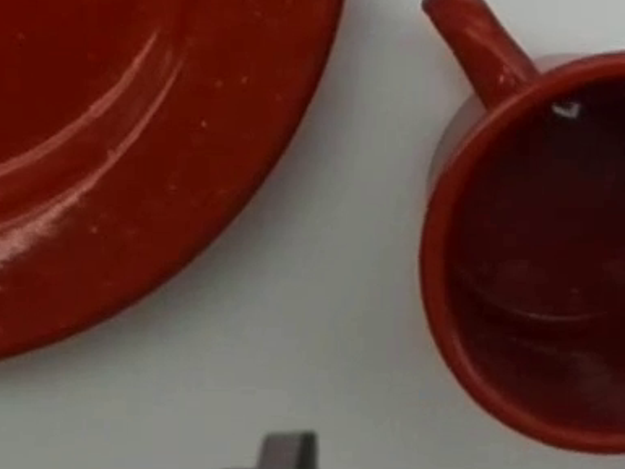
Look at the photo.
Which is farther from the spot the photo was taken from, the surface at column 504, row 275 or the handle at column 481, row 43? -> The surface at column 504, row 275
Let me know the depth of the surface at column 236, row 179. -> ~321 mm
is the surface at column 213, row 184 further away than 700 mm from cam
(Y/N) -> N
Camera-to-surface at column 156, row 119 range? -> ~326 mm
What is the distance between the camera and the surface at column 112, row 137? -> ~332 mm
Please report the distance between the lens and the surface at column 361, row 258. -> ~343 mm
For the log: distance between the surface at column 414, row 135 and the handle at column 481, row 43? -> ~66 mm
